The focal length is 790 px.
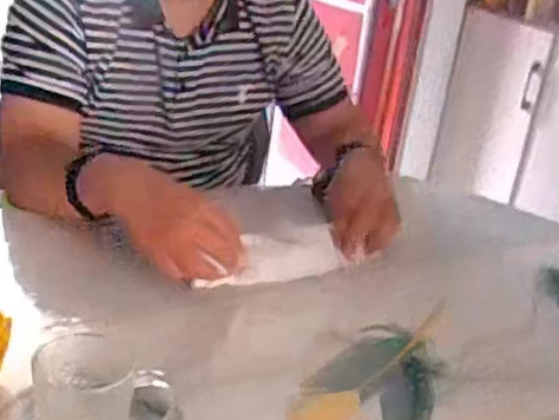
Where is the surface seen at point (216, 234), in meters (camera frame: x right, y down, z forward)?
(-0.069, 0.027, 0.869)

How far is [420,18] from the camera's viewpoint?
260.9cm

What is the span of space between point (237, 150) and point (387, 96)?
149.9 cm

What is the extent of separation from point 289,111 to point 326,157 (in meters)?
0.101

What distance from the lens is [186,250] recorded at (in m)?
0.871

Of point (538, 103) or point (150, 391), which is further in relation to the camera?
point (538, 103)

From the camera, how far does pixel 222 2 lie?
1148mm

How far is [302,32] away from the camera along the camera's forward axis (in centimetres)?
126.3

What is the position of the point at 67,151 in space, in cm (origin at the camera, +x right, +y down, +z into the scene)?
(-29.8, -8.2, 111.9)

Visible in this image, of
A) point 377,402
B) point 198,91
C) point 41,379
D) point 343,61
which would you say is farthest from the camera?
point 343,61

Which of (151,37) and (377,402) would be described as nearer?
(377,402)

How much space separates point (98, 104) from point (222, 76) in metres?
0.205

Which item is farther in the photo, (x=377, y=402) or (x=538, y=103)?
(x=538, y=103)

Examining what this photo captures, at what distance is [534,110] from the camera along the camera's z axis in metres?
2.436

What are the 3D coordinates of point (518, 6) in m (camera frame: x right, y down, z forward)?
(0.756, -0.643, 2.553)

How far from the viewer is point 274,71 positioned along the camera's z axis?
50.16 inches

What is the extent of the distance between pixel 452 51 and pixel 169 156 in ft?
5.488

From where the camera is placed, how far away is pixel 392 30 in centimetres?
260.6

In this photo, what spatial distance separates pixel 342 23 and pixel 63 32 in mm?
1900

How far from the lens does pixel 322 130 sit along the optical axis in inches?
52.26

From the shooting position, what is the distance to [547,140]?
2400 mm

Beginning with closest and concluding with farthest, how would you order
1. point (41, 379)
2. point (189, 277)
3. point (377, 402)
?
point (41, 379), point (377, 402), point (189, 277)

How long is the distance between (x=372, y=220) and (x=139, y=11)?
444mm
